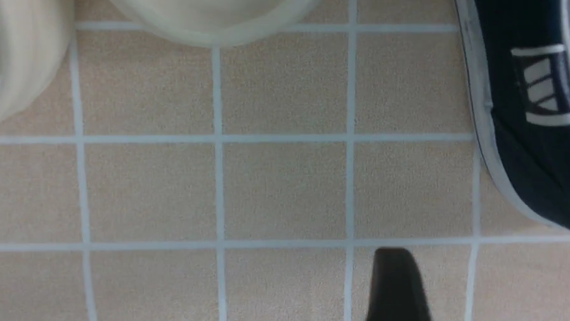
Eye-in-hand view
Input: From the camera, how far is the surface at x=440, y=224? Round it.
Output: ~0.22 meters
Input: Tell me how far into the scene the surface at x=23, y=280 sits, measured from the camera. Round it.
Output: ~0.22 meters
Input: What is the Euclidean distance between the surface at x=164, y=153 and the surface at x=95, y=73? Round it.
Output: ~0.04 meters
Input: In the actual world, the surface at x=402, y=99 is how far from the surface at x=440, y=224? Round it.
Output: ~0.05 meters
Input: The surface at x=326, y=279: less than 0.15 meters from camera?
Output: No
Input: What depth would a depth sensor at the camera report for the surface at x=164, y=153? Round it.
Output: ~0.21 meters
